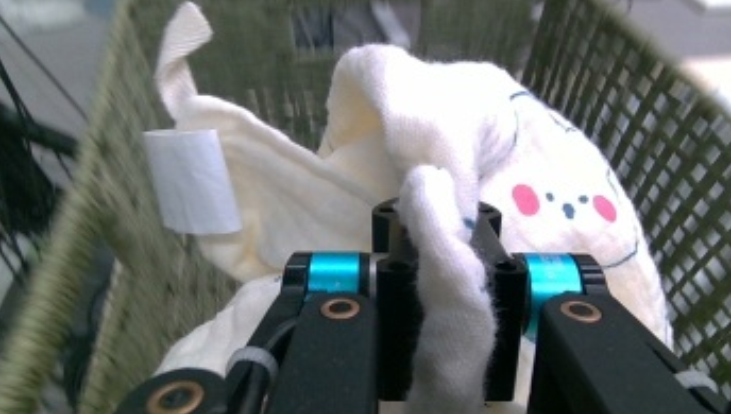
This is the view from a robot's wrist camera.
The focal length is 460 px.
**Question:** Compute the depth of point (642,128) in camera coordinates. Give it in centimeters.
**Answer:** Around 22.6 cm

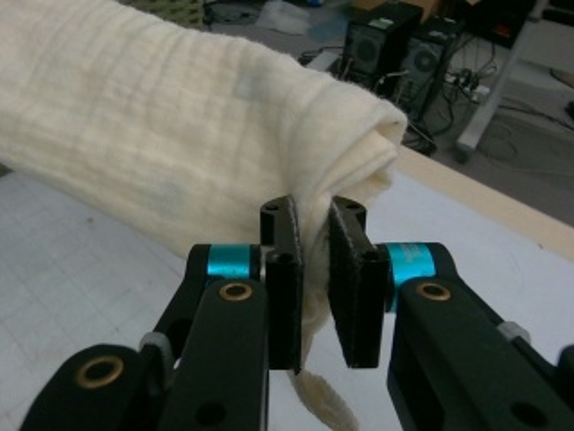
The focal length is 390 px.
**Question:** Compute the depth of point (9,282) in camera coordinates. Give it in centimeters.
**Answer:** Around 26.5 cm

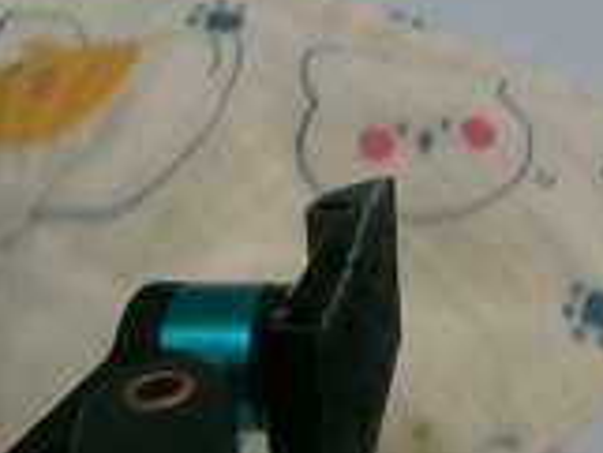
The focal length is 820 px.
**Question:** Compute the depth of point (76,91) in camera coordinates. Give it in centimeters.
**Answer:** Around 23.4 cm

